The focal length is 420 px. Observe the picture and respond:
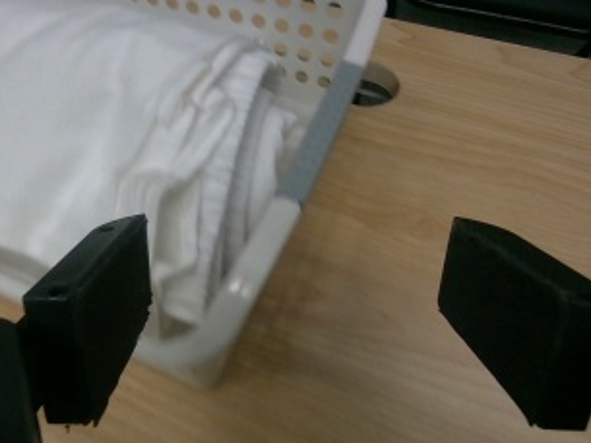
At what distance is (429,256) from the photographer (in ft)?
0.762

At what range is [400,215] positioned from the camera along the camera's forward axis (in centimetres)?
24.6

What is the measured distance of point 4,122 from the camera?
0.620 feet

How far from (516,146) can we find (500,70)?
0.074 metres

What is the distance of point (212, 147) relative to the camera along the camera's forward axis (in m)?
0.181

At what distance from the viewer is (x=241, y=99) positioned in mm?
194

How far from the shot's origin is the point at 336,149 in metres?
0.272

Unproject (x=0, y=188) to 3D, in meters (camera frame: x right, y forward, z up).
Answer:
(-0.134, 0.179, 0.015)

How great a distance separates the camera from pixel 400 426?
7.29 inches

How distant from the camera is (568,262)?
235mm

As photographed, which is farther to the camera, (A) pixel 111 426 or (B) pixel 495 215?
(B) pixel 495 215

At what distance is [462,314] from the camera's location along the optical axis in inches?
3.81

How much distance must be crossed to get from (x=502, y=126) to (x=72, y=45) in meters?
0.263

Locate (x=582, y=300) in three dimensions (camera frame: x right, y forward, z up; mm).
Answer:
(44, 69, -12)

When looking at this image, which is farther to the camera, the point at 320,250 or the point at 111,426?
the point at 320,250

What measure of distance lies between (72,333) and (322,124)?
0.128m

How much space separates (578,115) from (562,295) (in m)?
0.281

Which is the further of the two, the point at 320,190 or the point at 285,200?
the point at 320,190

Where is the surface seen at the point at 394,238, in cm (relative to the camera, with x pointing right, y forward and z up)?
(5.3, 23.7, -1.0)

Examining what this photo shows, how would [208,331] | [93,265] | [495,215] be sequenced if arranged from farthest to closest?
[495,215]
[208,331]
[93,265]

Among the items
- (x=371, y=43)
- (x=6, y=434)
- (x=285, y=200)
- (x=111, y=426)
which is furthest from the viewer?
(x=371, y=43)

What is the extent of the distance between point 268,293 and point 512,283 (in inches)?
5.77

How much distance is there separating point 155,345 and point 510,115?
27.6cm
